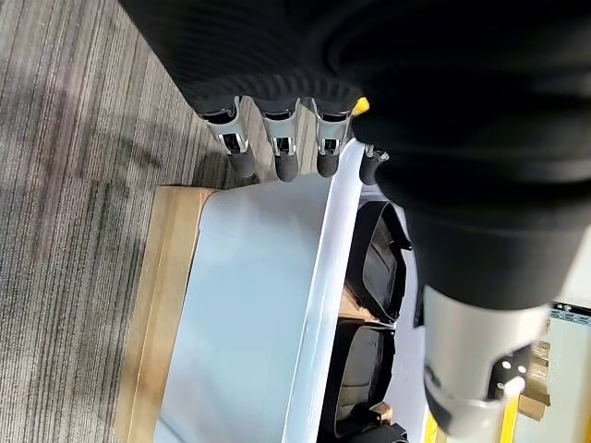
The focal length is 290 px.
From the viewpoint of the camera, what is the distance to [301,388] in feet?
0.831

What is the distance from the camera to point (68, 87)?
38.4 centimetres

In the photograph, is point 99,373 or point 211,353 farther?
point 99,373

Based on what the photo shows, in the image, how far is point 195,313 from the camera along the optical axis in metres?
0.417

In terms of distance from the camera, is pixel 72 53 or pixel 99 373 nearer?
pixel 72 53

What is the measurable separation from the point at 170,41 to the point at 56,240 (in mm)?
446

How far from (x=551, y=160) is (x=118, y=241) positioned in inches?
20.46

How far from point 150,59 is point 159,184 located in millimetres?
191

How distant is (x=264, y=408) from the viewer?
28.2 centimetres

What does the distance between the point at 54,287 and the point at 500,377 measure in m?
0.515

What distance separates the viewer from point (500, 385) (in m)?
0.066

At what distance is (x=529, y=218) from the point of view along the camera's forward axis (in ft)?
0.165

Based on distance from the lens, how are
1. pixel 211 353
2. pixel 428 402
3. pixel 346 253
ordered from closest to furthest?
1. pixel 428 402
2. pixel 346 253
3. pixel 211 353

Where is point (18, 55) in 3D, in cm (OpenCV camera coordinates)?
(-34.5, -22.3, 34.3)

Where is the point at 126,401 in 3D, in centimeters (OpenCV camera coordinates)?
(-29.6, 27.5, 48.7)

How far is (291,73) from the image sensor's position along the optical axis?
79 millimetres

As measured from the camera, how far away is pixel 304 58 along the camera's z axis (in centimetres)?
6.9
